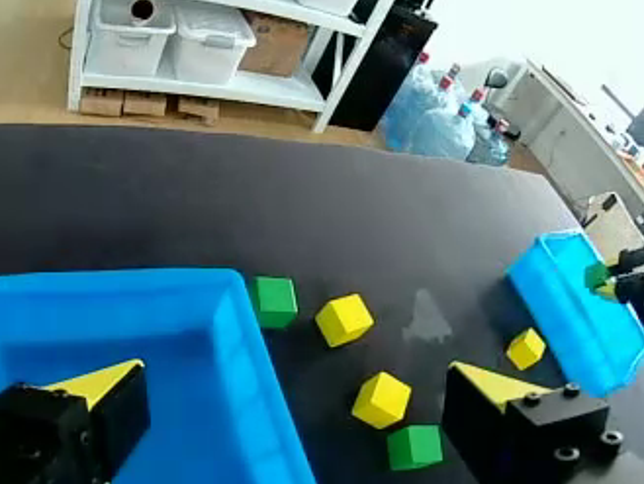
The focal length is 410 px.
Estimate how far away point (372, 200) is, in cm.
48.1
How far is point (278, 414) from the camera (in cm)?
21.2
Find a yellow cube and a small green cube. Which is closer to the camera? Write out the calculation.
Yellow cube: pixel (382, 400), depth ≈ 27.9 cm
Small green cube: pixel (273, 296), depth ≈ 31.0 cm
Compare the depths: 27.9 < 31.0
Closer: yellow cube
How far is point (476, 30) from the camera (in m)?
2.430
